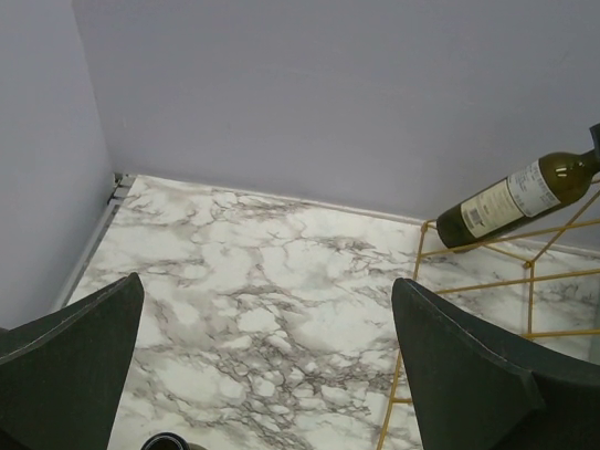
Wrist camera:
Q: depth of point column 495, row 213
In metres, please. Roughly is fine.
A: 0.63
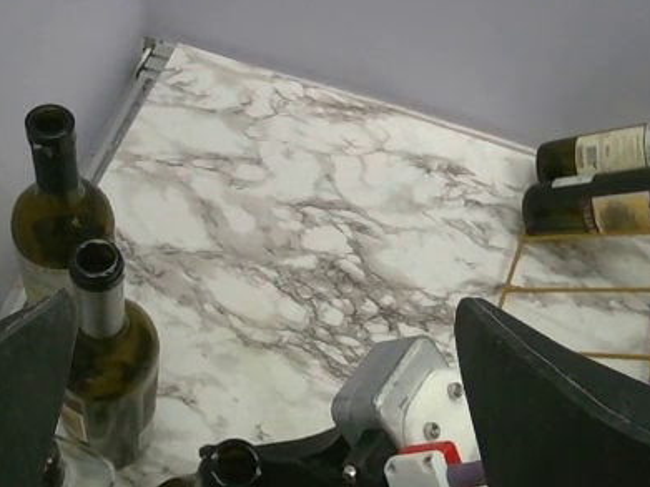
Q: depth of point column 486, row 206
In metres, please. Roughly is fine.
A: 0.84
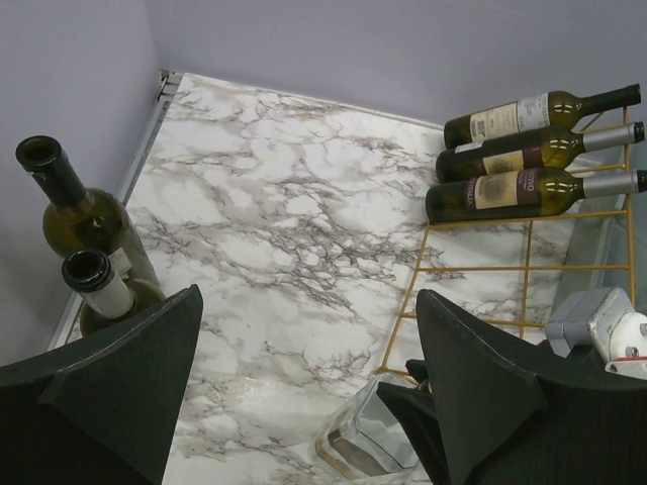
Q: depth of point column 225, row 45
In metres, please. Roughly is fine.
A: 0.71
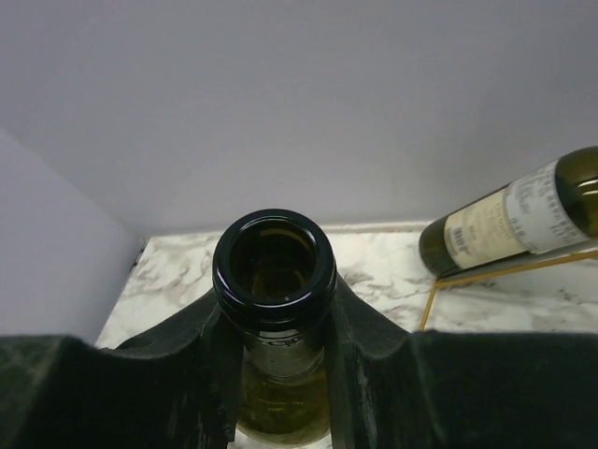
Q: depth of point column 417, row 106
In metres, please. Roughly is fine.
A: 0.37
